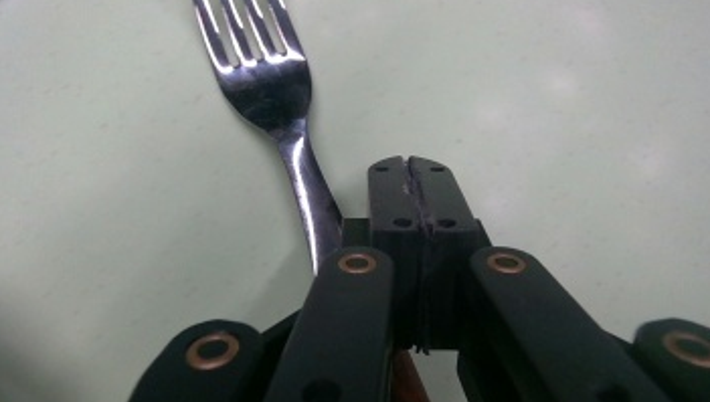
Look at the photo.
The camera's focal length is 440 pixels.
Question: how far away is the fork seen at (282,102) from the camera in this shot
Roughly is fine.
Answer: 119 mm.

Question: Distance of the point at (140,360) from the lens? Roughly is fine.
Answer: 97 mm.

Question: For the log: distance between the point at (249,25) and the fork seen at (282,102)? Roughly is fine.
Answer: 26 mm.

Question: Is the point at (261,261) less than 240 mm from the camera? Reply YES or NO.
Answer: YES.

Question: Could you estimate how far the point at (530,106) is from the camera? Roughly is fine.
Answer: 124 mm.

Question: What's the as-the-crow-flies distance from the point at (530,106) to the point at (261,261)? Roughly is fine.
Answer: 86 mm.

Question: How far apart are the point at (551,247) and the point at (140,360) in real space, point to point? Roughly is fine.
Answer: 102 mm.

